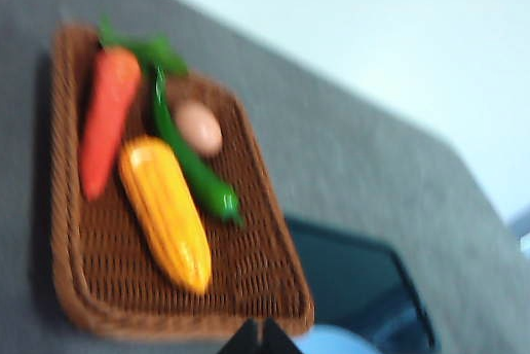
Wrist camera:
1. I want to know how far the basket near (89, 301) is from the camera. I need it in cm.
Its depth is about 25 cm.
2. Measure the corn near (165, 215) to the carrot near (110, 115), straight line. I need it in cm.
Just about 10 cm.
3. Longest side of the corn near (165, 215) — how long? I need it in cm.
Around 14 cm long.
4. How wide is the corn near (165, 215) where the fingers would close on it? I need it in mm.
I'd estimate 43 mm.
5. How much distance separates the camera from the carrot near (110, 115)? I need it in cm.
I'd say 38 cm.
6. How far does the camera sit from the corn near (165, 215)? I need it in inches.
I'd estimate 14 in.
